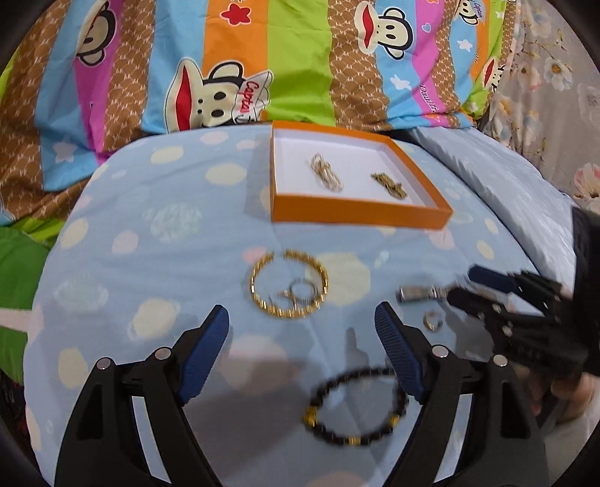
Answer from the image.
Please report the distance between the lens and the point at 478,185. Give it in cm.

33.8 centimeters

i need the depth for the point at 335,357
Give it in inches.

5.5 inches

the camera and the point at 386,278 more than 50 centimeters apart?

no

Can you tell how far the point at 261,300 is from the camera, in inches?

6.3 inches

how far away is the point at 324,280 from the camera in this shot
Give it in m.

0.176 meters

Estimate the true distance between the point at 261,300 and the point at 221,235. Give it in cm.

7.2 centimeters

